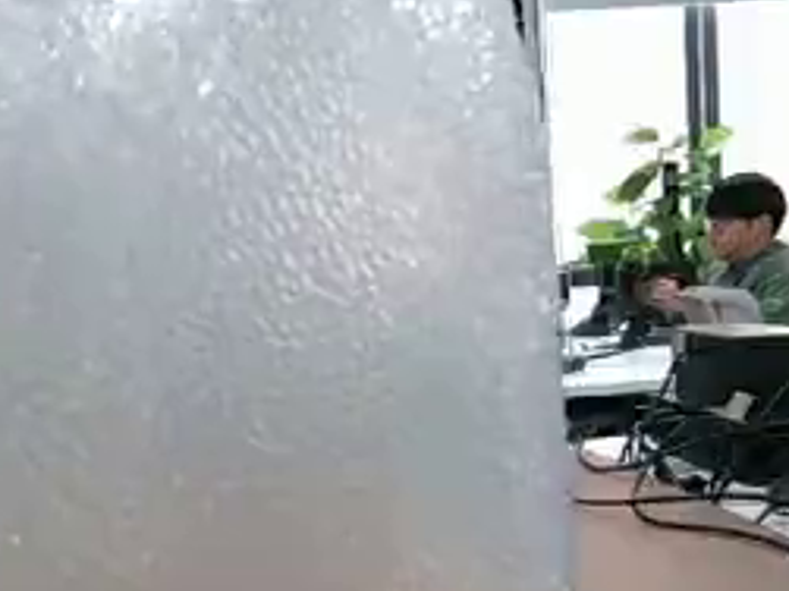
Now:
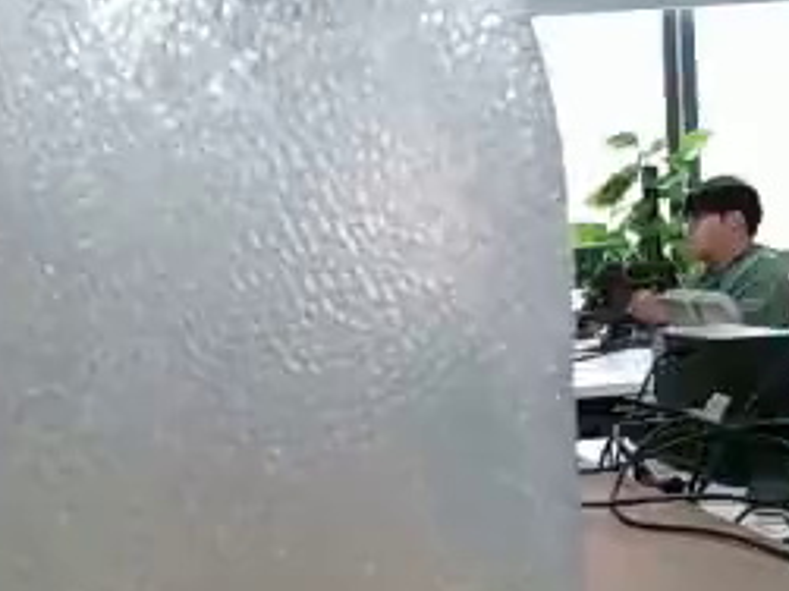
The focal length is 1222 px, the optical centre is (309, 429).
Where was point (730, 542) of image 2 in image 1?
[752, 541]
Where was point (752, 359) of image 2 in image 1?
[774, 358]
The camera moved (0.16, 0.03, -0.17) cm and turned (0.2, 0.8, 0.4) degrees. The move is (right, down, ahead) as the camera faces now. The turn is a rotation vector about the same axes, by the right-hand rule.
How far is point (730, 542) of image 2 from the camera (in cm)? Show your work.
In image 1: (752, 541)
Lens distortion: small
With the camera's turn undone = (752, 541) rotated by (-0.2, -0.8, -0.4) degrees = (734, 542)
Parallax in x = 734 − 730 = 4 px, too small to triangulate
Depth ≈ 80.3 cm
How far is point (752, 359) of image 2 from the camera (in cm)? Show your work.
In image 1: (774, 358)
Lens distortion: small
With the camera's turn undone = (774, 358) rotated by (-0.2, -0.8, -0.4) degrees = (754, 359)
Parallax in x = 754 − 752 = 2 px, too small to triangulate
Depth ≈ 100.9 cm
